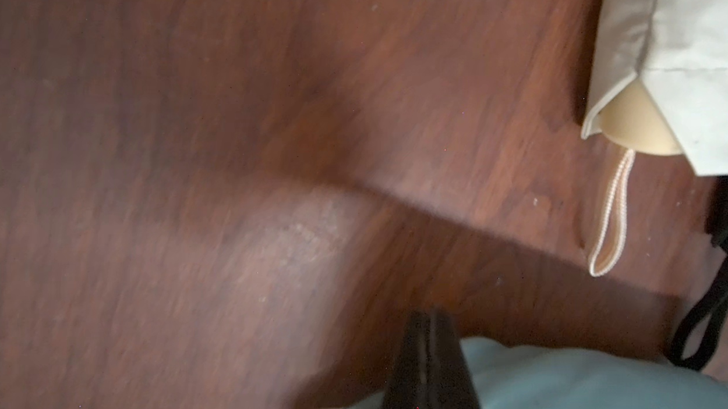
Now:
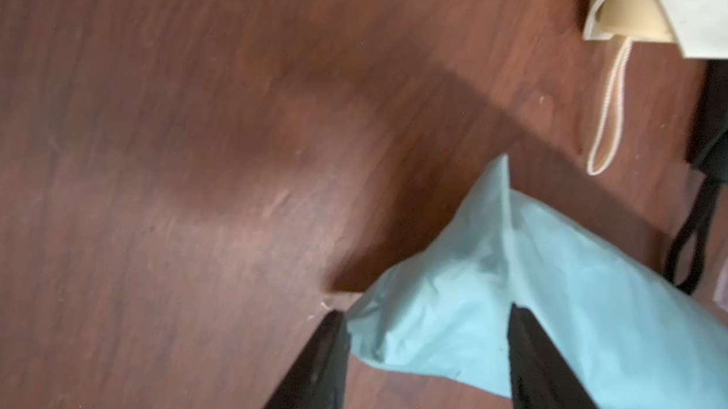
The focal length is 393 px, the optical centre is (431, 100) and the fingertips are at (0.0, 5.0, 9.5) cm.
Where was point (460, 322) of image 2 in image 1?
out of view
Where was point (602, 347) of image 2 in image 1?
out of view
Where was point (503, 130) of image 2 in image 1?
[492, 239]
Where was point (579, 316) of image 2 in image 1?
out of view
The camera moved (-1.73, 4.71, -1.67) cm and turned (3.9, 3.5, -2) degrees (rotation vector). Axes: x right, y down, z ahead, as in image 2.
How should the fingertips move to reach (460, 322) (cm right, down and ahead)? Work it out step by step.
Match in image 1: out of view, so can't triangulate
Depth by eye ~ 11.8 cm
Right of the camera ~ 0.9 cm
Down from the camera ~ 6.3 cm
Offset = (right, down, depth) - fingertips = (0.9, 6.3, 11.8) - (0.0, 5.0, 9.5) = (0.9, 1.3, 2.3) cm
Between the fingers? no
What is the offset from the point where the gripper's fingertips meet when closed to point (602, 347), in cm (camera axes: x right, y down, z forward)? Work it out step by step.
Match in image 1: out of view, so can't triangulate
Depth by eye ~ 13.5 cm
Right of the camera ~ 5.9 cm
Down from the camera ~ 8.0 cm
Offset = (right, down, depth) - fingertips = (5.9, 8.0, 13.5) - (0.0, 5.0, 9.5) = (5.9, 3.0, 4.0) cm
Between the fingers? no
